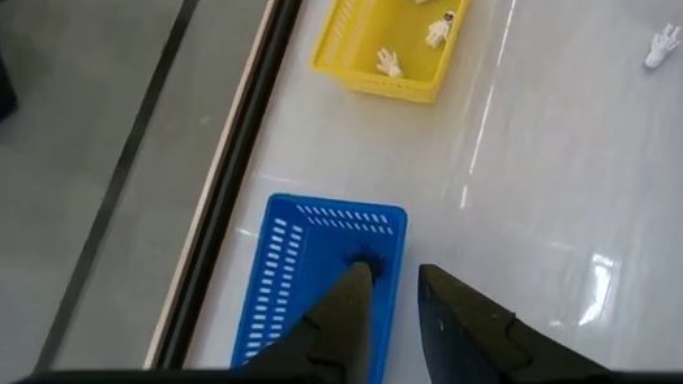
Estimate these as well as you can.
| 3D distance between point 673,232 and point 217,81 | 159.2 centimetres |
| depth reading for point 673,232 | 29.0 centimetres |
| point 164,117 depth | 167.8 centimetres |
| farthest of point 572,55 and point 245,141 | Point 245,141 |
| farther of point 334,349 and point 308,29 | Point 308,29 |
